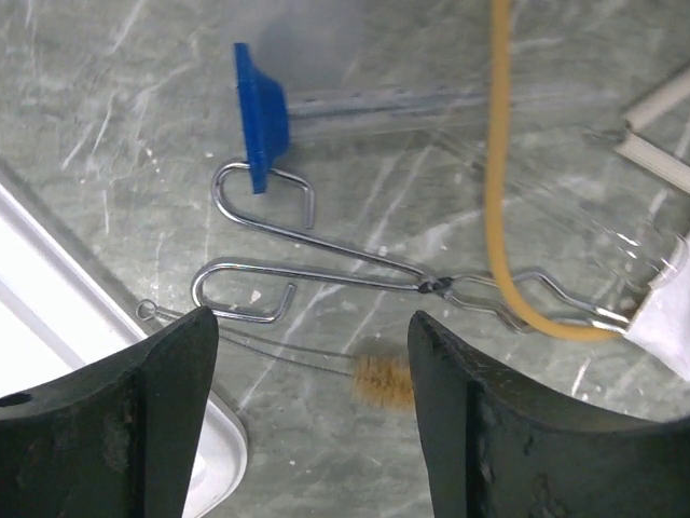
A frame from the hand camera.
**Question:** Where along the depth axis is the rubber tube located at (498, 108), counting from the camera? Use millimetres. Roughly is fine. Write numbers in words.
**Answer:** two hundred twenty-five millimetres

**Question:** What's the camera's distance to the spot at pixel (447, 29)? Use millimetres. Roughly is fine. Write numbers in words.
**Answer:** two hundred thirteen millimetres

**Question:** how far apart the spot at pixel (468, 144) and the rubber tube located at (498, 108)
Use millimetres. Roughly is fine. Write numbers in words.
**Answer:** twenty-two millimetres

